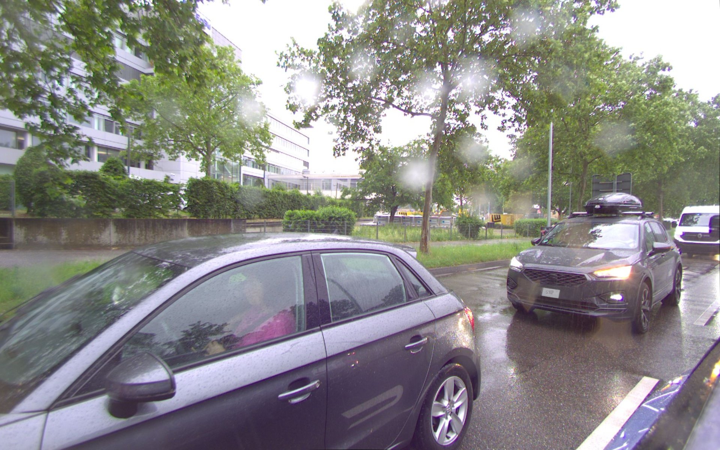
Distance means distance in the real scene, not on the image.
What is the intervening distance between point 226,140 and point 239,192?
26.5ft

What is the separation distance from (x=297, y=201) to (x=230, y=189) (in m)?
8.80

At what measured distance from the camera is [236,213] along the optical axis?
20.4 meters

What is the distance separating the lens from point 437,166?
1759 cm

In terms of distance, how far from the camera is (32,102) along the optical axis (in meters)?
7.18

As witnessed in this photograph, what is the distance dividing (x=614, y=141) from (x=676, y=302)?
18.6 metres

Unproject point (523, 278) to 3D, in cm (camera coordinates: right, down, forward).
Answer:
(260, 86, 574)

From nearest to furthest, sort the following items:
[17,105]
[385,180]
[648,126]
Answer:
[17,105] → [648,126] → [385,180]

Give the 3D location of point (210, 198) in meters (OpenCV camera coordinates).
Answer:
(-6.90, -1.01, 17.82)

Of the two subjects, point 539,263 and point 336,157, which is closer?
point 539,263

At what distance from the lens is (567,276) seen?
522 cm

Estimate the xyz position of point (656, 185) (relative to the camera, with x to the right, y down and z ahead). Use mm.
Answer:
(31860, -3554, 39311)

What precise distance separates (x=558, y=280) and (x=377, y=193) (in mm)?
29674

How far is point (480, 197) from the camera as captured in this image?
5624 cm

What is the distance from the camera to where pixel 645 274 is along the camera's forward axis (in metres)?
5.17

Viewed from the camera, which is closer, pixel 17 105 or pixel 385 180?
pixel 17 105

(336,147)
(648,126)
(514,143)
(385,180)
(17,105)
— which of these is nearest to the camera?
(17,105)

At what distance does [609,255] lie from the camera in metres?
5.27

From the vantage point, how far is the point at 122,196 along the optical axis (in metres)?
15.6

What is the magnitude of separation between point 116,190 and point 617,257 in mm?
16920

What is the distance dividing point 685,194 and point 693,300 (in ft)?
161

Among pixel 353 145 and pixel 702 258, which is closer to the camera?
pixel 353 145

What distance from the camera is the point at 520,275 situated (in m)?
5.78
